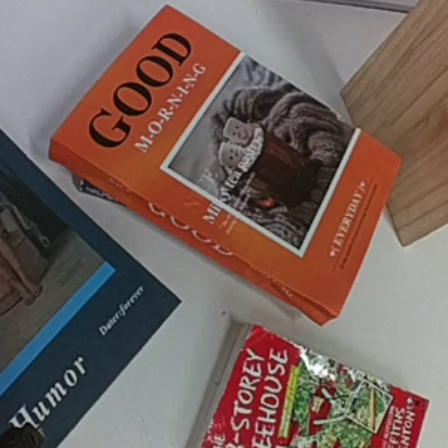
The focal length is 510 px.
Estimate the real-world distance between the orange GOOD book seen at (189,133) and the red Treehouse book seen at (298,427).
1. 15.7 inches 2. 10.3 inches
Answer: 2
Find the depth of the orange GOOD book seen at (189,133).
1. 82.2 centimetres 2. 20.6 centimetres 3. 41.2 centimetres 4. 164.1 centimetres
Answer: 3
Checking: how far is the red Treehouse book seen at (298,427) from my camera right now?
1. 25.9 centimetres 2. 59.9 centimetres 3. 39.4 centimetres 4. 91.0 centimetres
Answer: 3
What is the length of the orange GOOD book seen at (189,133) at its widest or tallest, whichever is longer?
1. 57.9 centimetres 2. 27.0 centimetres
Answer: 2
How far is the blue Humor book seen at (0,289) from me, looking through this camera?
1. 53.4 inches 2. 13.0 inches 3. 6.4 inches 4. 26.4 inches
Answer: 2
